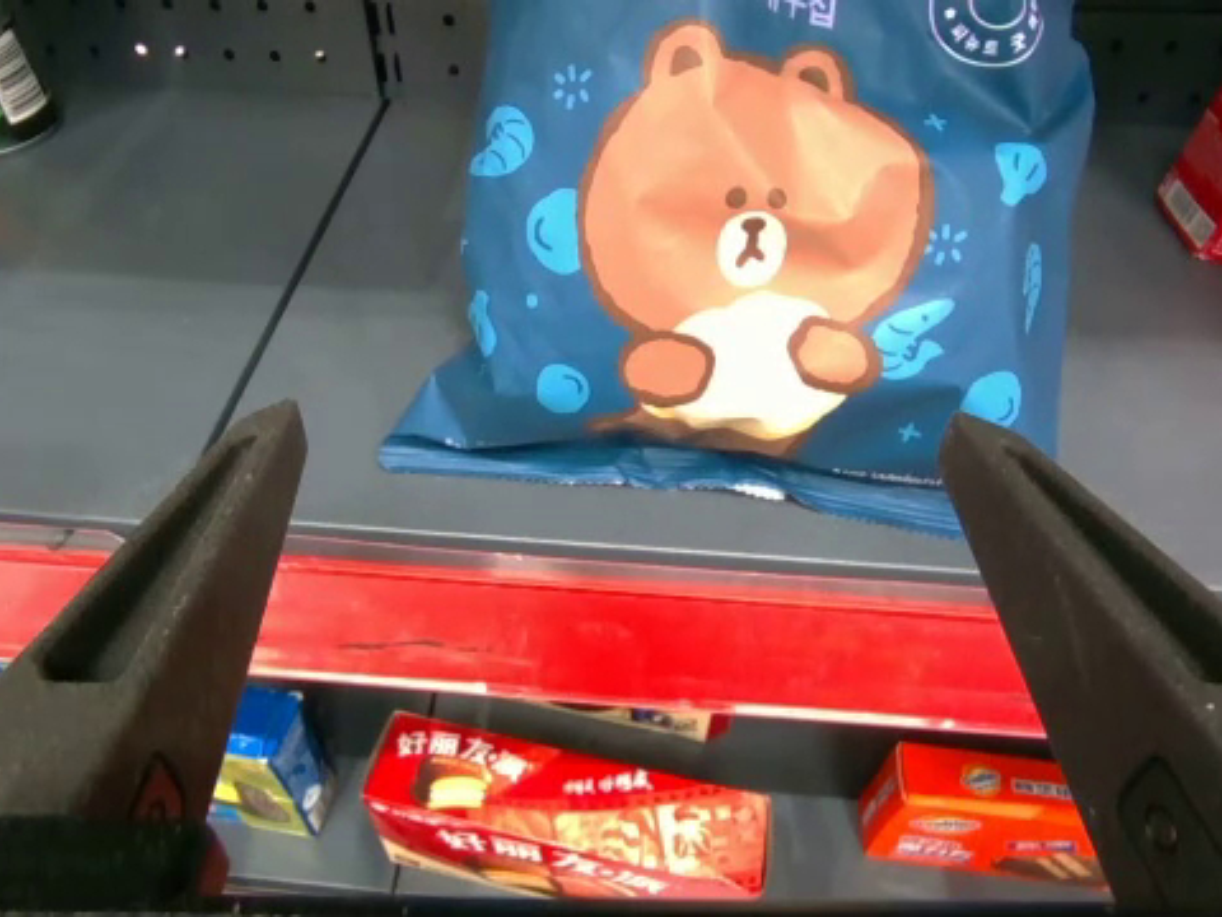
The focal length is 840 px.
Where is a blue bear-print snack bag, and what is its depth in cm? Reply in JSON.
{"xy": [780, 169], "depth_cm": 17.2}
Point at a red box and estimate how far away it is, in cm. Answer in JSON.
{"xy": [525, 816], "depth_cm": 45.4}
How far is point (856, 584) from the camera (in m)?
0.20
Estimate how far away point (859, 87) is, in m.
0.17
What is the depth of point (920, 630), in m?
0.21
